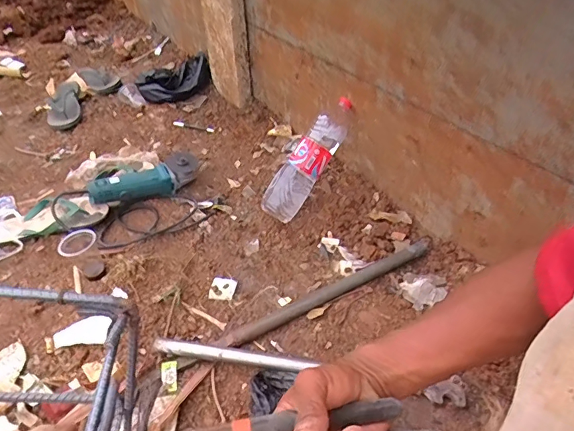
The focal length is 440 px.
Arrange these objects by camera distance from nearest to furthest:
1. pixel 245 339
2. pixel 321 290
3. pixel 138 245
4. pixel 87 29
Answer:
1. pixel 245 339
2. pixel 321 290
3. pixel 138 245
4. pixel 87 29

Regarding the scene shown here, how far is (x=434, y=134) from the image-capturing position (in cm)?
86.5

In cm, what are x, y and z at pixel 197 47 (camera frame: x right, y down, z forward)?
(-34.5, -65.1, 170.8)

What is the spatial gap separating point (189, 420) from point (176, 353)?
0.11 m

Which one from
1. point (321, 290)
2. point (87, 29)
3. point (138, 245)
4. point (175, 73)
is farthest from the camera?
point (87, 29)

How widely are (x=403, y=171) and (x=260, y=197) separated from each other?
34.6 centimetres

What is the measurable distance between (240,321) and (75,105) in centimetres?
106.5

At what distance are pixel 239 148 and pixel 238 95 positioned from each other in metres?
0.26

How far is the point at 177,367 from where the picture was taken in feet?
2.40

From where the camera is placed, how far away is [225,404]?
0.69 m

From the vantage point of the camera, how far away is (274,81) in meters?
1.31

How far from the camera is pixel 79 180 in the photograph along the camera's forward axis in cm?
115.7

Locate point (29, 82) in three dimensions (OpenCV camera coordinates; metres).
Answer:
(-1.008, -0.520, 1.725)

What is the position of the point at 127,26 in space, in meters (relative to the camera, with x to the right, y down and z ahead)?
(-0.763, -0.903, 2.111)

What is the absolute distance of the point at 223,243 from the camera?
999 mm

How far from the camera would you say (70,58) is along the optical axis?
1.86 m

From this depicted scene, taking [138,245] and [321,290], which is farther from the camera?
[138,245]

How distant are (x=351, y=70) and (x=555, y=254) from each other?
0.77 meters

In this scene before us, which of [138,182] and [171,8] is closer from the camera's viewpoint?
[138,182]

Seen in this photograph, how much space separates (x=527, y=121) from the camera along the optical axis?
27.67 inches

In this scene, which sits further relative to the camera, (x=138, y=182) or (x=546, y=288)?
(x=138, y=182)

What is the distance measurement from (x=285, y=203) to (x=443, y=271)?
366 mm

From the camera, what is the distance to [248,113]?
4.536ft
